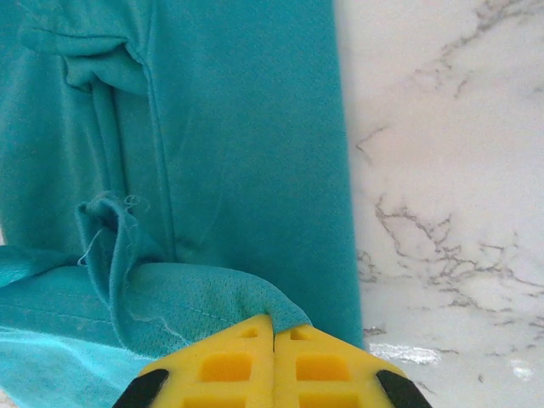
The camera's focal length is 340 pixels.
farther from camera: point x=223, y=256 or point x=377, y=99? Tell me briefly.

Point x=223, y=256 is deeper.

Is point x=411, y=254 more remote from the camera than point x=216, y=281? Reply YES or NO.

YES.

Range to point x=167, y=152? Answer in centimetres. Tell me briefly.

Roughly 17cm from the viewpoint.

Is point x=476, y=356 at less than 27cm from the camera? Reply YES or NO.

YES.

Judging from the image, how far is point x=421, y=99 from point x=216, y=281? Answer in centimetres. Tell me briefly.

About 11cm apart.

